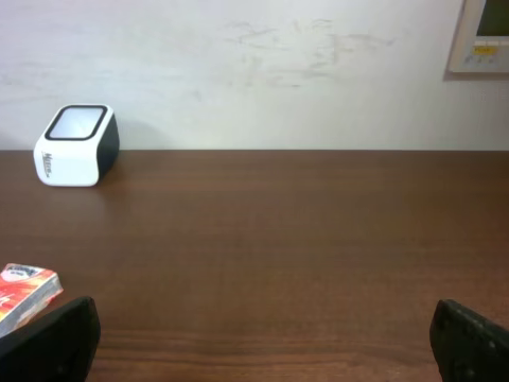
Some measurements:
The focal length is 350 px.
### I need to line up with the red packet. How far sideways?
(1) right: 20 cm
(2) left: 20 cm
(2)

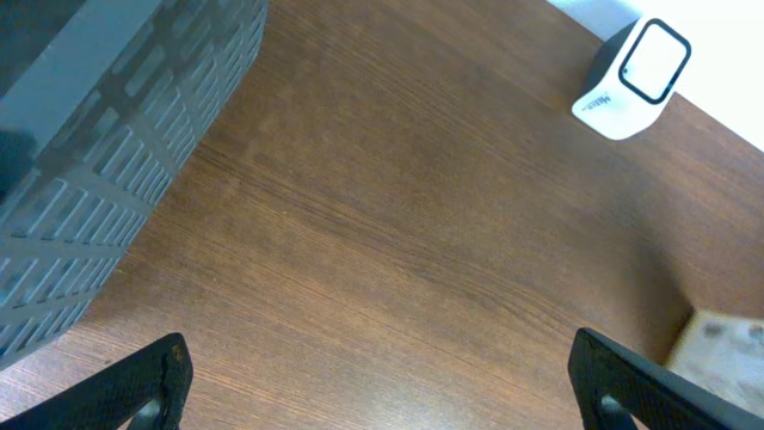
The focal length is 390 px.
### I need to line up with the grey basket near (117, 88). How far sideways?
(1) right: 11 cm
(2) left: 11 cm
(2)

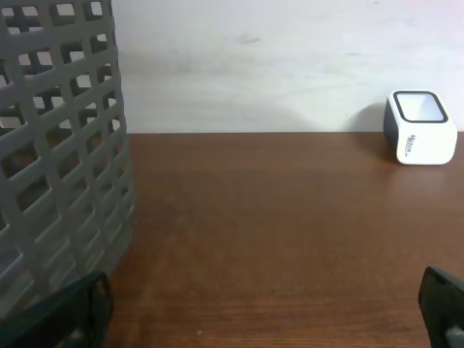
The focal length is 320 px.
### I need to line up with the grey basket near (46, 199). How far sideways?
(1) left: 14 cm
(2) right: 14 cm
(1)

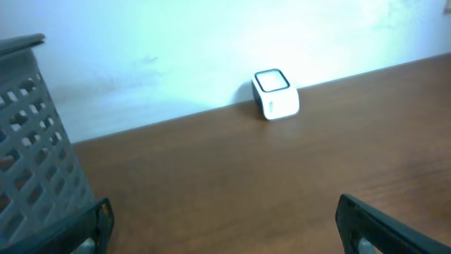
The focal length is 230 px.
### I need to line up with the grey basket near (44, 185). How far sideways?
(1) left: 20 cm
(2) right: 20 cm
(1)

